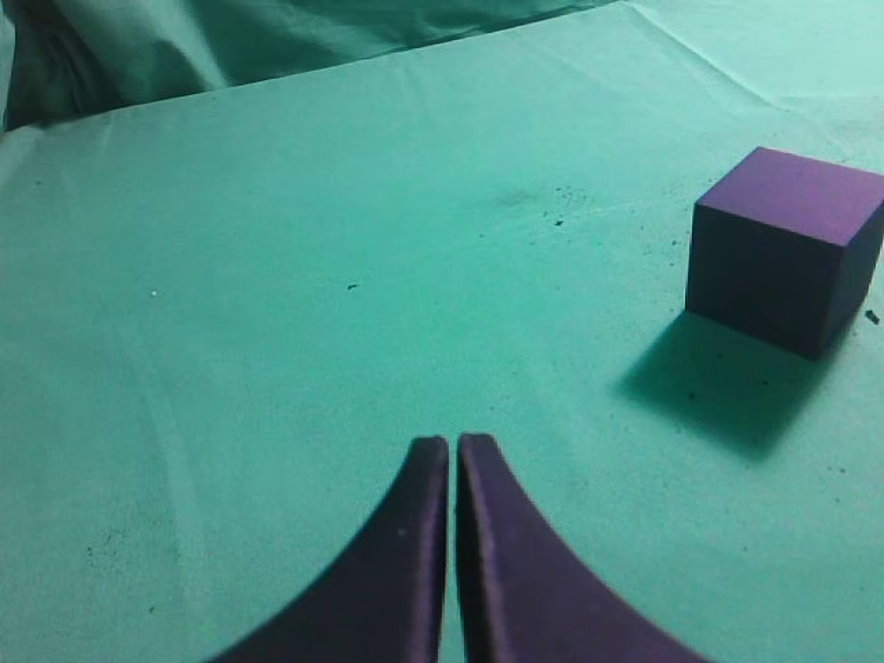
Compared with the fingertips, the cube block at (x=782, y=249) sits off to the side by 13.1 centimetres to the right.
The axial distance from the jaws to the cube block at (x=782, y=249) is 16.0 centimetres.
